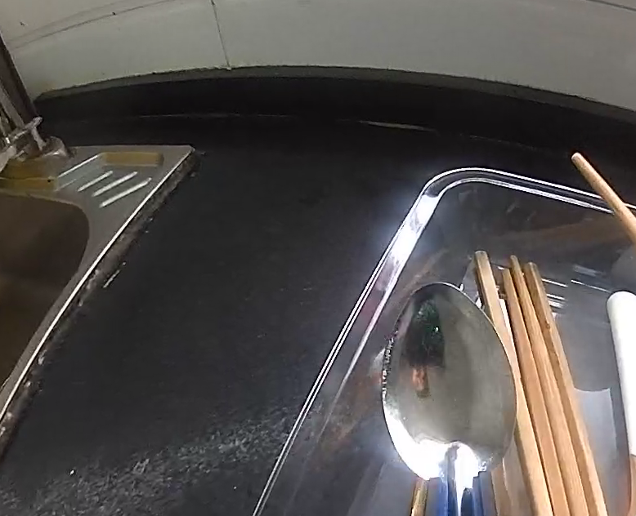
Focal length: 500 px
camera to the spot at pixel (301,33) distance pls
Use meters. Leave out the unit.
0.37
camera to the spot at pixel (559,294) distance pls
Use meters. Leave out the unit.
0.23
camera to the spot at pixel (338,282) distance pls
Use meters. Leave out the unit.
0.28
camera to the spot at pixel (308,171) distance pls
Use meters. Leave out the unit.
0.35
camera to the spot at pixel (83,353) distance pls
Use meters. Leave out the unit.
0.28
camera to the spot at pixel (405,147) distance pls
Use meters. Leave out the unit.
0.35
